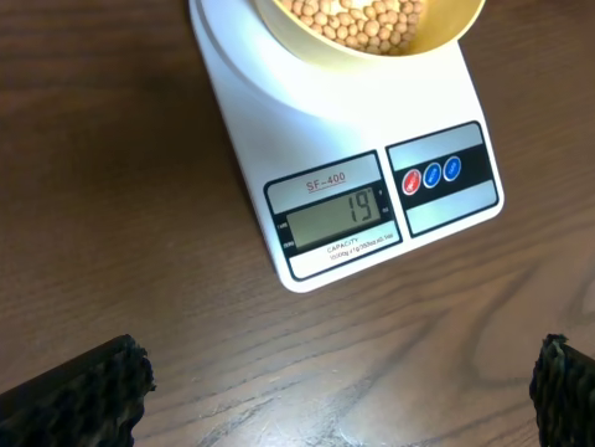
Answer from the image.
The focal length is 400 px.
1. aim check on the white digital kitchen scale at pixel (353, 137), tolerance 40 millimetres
Yes
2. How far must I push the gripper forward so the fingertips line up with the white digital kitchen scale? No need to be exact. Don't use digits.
One hundred fifty-one millimetres
